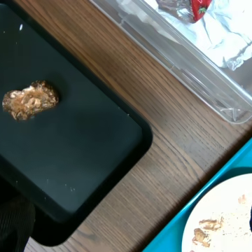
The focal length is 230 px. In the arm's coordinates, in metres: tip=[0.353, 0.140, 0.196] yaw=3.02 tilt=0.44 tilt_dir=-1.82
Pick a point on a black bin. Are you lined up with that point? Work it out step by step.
Black bin: at (80, 141)
Going straight down, the gripper lands at: (133, 149)
Offset right in the image ≈ -0.070 m
Offset up in the image ≈ 0.010 m
Image right, in the arm's axes = (cos(yaw), sin(yaw)) = (cos(3.02), sin(3.02)) = (-0.993, 0.121)
Image up, in the arm's axes = (-sin(yaw), cos(yaw)) = (-0.121, -0.993)
Move = offset right × image right + offset up × image up = -0.070 × (-0.993, 0.121) + 0.010 × (-0.121, -0.993) = (0.068, -0.018) m
New position = tip + move = (0.353, 0.140) + (0.068, -0.018) = (0.421, 0.122) m
Distance to move = √(0.068² + (-0.018)²) = 0.070 m
Lined up (within 0.02 m)? 0.070 ≥ 0.02, so no
